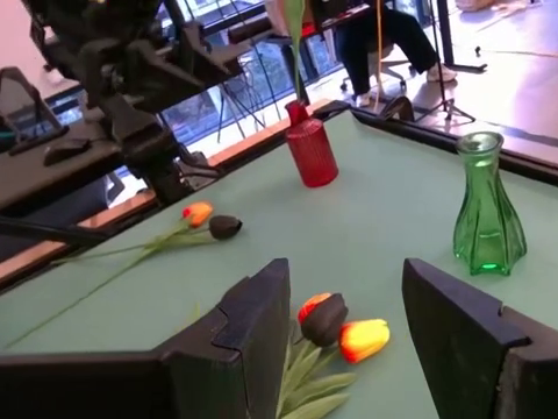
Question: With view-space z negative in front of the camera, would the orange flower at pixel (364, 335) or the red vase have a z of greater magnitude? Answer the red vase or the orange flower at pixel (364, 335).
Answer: The red vase

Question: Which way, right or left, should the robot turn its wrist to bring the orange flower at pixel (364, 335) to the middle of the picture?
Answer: Right

